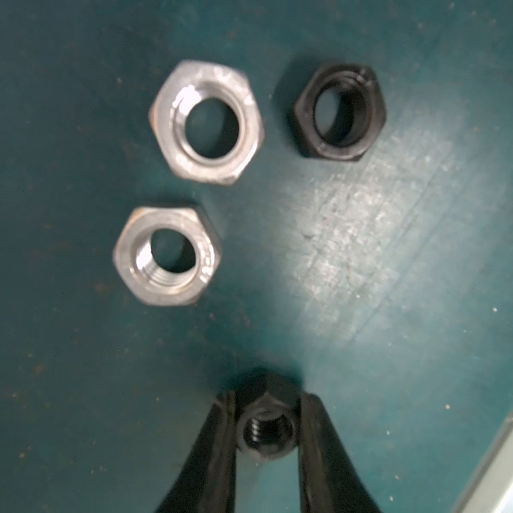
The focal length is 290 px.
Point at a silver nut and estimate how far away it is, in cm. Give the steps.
Location: (198, 81)
Edge pixels: (156, 97), (258, 148)
Apparent size = √((258 - 156)² + (148 - 97)²) = 114 px
Actual size ≈ 2.5 cm
Distance = focal length × actual size / apparent size = 290 × 2.5 / 114 = 6.4 cm
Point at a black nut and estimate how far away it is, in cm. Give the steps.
Location: (352, 79)
Edge pixels: (293, 112), (386, 112)
Apparent size = 386 - 293 = 93 px
Actual size ≈ 2.2 cm
Distance = focal length × actual size / apparent size = 290 × 2.2 / 93 = 6.9 cm
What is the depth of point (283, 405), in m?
0.085
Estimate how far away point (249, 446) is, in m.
0.088
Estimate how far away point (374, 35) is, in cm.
7.3
